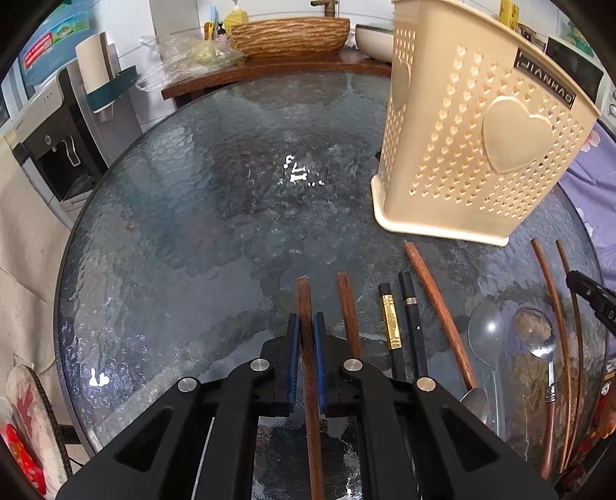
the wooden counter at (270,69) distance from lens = 48.2 centimetres.
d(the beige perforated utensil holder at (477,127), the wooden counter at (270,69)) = 62.9 centimetres.
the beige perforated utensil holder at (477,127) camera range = 8.3 centimetres.
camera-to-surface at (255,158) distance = 22.0 centimetres.
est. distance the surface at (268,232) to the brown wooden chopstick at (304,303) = 6.4 centimetres.
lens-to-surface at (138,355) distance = 12.0 centimetres.
